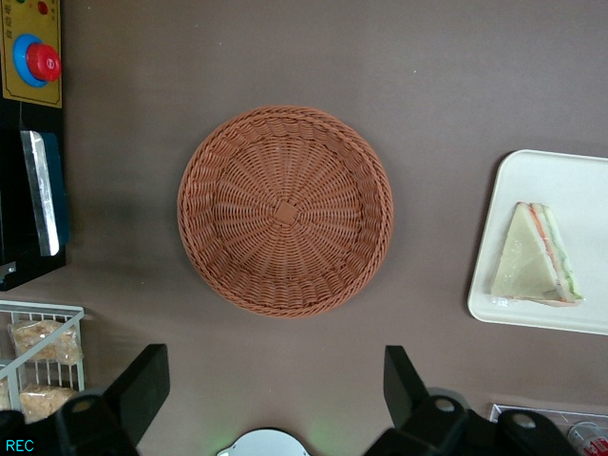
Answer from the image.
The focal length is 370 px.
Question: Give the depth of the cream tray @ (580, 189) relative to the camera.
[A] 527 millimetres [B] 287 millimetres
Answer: A

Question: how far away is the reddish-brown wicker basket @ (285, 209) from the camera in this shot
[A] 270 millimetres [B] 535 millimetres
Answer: B

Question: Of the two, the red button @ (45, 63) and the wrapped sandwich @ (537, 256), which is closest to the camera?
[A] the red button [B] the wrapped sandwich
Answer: A

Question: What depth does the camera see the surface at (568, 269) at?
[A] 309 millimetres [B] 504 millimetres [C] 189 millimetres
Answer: B

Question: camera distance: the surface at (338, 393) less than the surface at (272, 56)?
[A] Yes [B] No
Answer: B

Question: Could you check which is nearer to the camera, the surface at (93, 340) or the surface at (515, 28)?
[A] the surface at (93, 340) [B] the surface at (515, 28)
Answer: B

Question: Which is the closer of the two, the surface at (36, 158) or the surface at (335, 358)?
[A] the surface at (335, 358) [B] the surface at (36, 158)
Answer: B

